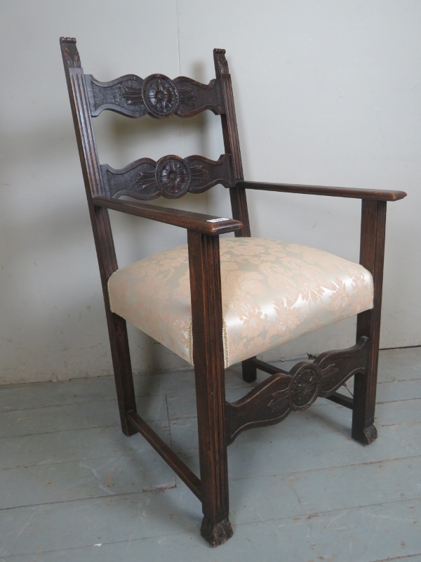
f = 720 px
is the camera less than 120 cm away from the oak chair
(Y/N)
N.
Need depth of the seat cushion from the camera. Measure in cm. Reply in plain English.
Somewhere near 159 cm.
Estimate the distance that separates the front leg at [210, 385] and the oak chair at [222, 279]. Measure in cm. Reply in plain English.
24 cm or so.
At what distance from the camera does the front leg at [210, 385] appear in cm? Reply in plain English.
Somewhere near 155 cm.
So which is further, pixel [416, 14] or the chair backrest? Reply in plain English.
Pixel [416, 14] is further.
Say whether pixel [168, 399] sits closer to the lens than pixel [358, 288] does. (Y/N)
N.
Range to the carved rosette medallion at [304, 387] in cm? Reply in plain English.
It's roughly 172 cm from the lens.
